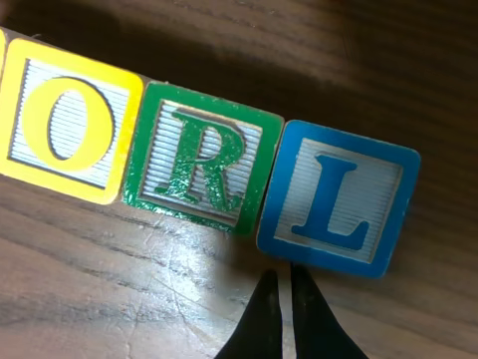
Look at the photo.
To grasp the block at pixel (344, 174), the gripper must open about 3.0 centimetres.
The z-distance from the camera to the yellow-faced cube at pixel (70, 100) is 7.0 centimetres.
